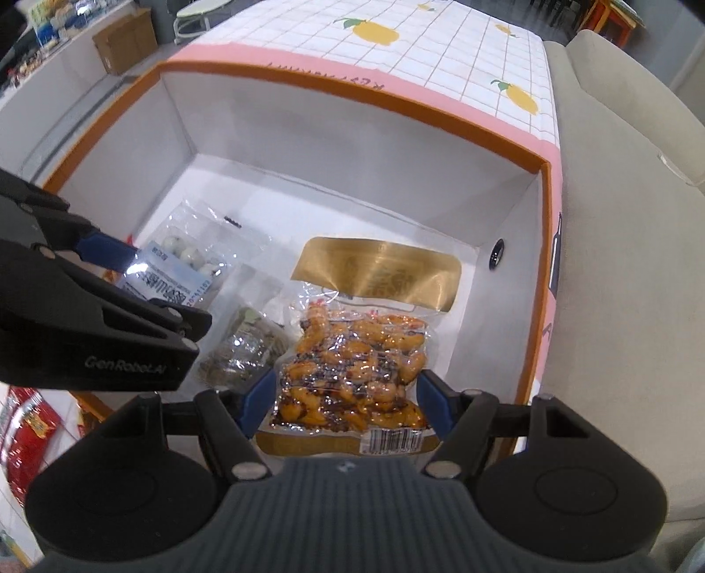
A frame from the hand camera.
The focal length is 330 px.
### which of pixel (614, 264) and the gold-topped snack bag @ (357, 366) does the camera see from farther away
pixel (614, 264)

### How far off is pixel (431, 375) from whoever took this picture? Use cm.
around 11.9 centimeters

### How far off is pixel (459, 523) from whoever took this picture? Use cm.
around 4.1 centimeters

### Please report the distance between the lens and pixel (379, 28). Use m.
around 0.390 meters

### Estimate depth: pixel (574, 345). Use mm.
around 247 millimeters

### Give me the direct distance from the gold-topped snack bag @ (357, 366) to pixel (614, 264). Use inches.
around 12.9 inches

